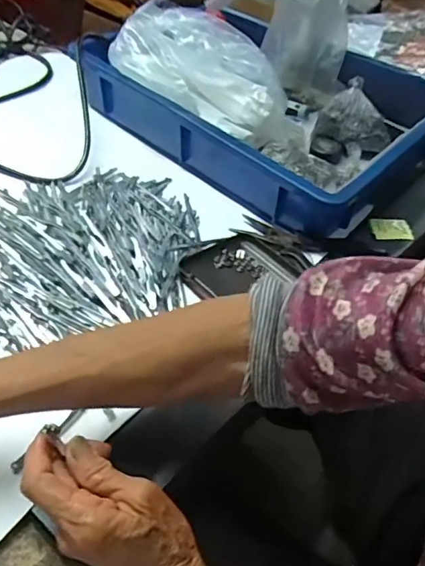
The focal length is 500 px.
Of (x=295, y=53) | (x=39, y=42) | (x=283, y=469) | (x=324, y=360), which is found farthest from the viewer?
(x=39, y=42)

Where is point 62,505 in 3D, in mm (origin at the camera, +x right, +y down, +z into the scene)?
(-79, 117, 250)

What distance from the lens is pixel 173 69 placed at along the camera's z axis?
0.60m

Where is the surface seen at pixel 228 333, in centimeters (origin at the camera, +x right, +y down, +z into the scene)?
(0.9, 3.0, 28.8)

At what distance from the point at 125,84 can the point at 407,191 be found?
364mm

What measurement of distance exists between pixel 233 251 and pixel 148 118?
0.23 meters

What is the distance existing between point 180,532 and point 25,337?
0.732 feet

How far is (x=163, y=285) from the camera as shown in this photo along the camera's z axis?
0.47 meters

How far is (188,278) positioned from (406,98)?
389 mm

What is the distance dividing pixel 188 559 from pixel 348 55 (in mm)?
657

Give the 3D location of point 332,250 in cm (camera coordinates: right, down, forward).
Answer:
(12.6, -3.2, 54.0)

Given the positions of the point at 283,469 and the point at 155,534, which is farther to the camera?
the point at 283,469

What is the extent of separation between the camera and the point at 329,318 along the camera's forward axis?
10.30 inches

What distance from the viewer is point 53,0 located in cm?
110.6

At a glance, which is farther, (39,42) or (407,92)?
(39,42)

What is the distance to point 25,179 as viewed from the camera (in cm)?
60.1

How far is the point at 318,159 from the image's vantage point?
0.64m

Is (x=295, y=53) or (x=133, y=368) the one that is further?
(x=295, y=53)

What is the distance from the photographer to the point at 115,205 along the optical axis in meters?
0.54

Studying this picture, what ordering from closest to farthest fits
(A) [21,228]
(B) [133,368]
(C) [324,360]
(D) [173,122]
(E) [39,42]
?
1. (C) [324,360]
2. (B) [133,368]
3. (A) [21,228]
4. (D) [173,122]
5. (E) [39,42]

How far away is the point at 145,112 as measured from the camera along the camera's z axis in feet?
2.11

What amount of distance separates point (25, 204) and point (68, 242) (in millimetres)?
100

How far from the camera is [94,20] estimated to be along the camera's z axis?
1305 millimetres
